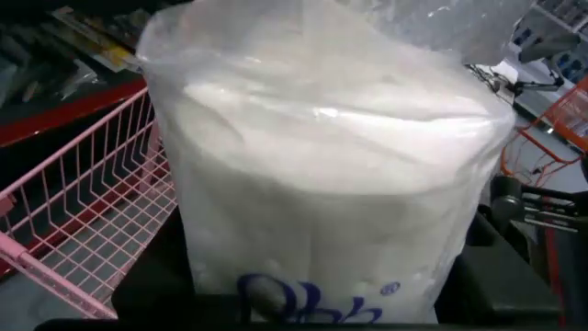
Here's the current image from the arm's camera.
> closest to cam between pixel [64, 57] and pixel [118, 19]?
pixel [64, 57]
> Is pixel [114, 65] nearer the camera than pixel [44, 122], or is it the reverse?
pixel [44, 122]
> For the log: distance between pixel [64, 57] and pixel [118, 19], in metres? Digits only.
0.27
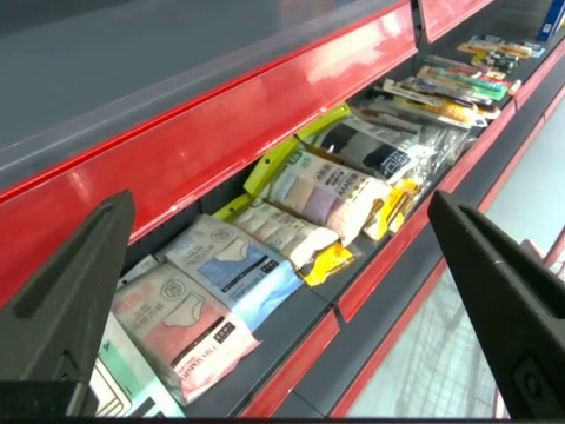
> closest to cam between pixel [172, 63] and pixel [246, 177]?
pixel [172, 63]
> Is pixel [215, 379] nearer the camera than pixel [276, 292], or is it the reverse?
pixel [215, 379]
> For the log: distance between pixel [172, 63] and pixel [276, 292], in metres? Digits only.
0.43
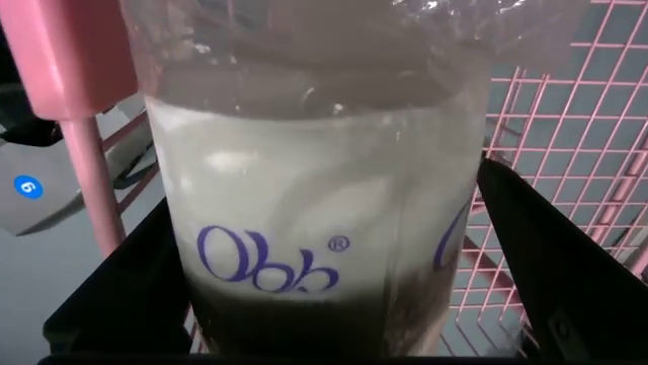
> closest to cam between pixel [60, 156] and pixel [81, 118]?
pixel [81, 118]
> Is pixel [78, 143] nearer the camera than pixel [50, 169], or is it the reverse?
pixel [78, 143]
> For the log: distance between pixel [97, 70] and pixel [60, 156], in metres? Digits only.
0.67
